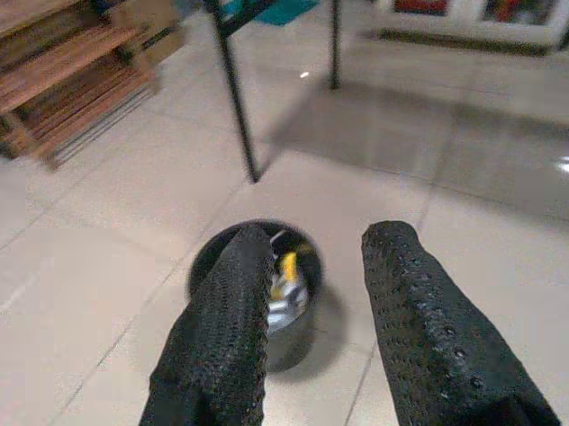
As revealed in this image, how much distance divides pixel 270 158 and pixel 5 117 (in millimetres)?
767

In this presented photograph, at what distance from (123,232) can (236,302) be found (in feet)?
3.49

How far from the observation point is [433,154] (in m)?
1.10

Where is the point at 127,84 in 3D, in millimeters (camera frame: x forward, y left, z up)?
(1373, 587, 480)

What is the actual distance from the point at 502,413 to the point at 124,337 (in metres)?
0.91

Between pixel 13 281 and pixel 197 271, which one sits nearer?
pixel 197 271

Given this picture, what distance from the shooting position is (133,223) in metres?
1.05

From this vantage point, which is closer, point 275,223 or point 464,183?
point 275,223

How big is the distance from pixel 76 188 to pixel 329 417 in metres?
0.99

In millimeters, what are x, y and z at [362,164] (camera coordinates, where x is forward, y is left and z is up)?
(1105, -234, 145)

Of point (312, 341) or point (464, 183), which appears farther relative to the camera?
point (464, 183)

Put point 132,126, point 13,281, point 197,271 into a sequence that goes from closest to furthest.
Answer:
point 197,271 → point 13,281 → point 132,126

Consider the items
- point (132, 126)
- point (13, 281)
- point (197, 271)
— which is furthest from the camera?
point (132, 126)

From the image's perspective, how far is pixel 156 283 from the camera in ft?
3.03

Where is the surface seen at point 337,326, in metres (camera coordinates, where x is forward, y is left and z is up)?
(0.810, -0.116, -0.252)

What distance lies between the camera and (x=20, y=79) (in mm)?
1148

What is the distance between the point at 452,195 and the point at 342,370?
22.18 inches

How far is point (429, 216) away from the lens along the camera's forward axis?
38.10 inches

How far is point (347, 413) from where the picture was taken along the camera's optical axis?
704 mm

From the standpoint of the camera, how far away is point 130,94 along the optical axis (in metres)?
1.46

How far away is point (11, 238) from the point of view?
105.6cm

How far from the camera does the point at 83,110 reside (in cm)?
129.4

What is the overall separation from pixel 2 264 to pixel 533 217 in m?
1.42
